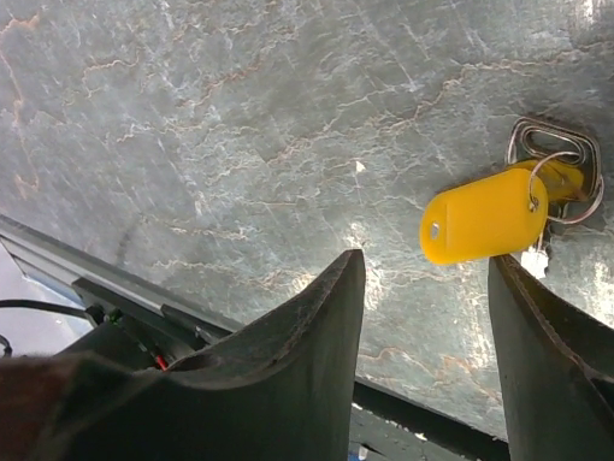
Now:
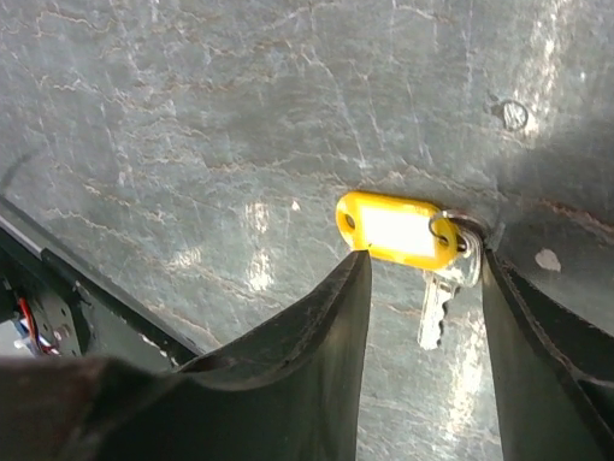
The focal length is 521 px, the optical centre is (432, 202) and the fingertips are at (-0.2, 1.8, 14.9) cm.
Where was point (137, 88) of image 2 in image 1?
[181, 107]
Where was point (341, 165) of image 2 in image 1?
[391, 98]
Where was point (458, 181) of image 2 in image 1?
[522, 58]
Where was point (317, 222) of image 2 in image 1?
[386, 175]
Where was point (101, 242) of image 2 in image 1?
[203, 280]
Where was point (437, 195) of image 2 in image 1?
[504, 86]
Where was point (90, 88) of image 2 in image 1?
[144, 127]
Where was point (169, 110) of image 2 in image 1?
[213, 117]
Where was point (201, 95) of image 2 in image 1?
[236, 86]
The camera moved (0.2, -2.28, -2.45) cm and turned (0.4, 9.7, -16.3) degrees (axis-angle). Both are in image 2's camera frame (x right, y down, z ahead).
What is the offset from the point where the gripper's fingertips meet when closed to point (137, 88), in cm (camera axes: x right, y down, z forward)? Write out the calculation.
In image 1: (181, 107)
Lens distortion: small
With the camera's turn undone = (181, 107) rotated by (-0.4, -9.7, 16.3) degrees = (105, 15)
Parallax in y = 15 - 88 = -73 px
Pixels from centre = 15 - 202 = -187 px
Depth = (focal length * move down - pixels from centre * move ahead) / parallax = (521 * (-2.28) - (-187) * (-2.45)) / (-73) = (-1187.88 - 458.15) / (-73) = -1646.03 / (-73) = 22.5 cm
Right of the camera = (x - centre x) * depth / focal length = (137 - 432) * 22.5 / 521 = -12.7 cm
Down from the camera = (y - centre y) * depth / focal length = (88 - 202) * 22.5 / 521 = -4.9 cm
Offset = (right, down, depth) - fingertips = (-12.7, -4.9, 22.5) - (-0.2, 1.8, 14.9) = (-12.5, -6.7, 7.6) cm
Between the fingers? no
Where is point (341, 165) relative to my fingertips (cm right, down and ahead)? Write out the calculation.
In image 1: (391, 98)
Lens distortion: small
With the camera's turn undone = (391, 98) rotated by (-0.4, -9.7, 16.3) degrees = (333, 79)
Parallax in y = 79 - 165 = -86 px
Pixels from centre = 79 - 202 = -123 px
Depth = (focal length * move down - pixels from centre * move ahead) / parallax = (521 * (-2.28) - (-123) * (-2.45)) / (-86) = (-1187.88 - 301.35) / (-86) = -1489.23 / (-86) = 17.3 cm
Right of the camera = (x - centre x) * depth / focal length = (341 - 432) * 17.3 / 521 = -3.0 cm
Down from the camera = (y - centre y) * depth / focal length = (165 - 202) * 17.3 / 521 = -1.2 cm
Offset = (right, down, depth) - fingertips = (-3.0, -1.2, 17.3) - (-0.2, 1.8, 14.9) = (-2.8, -3.0, 2.4) cm
Between the fingers? no
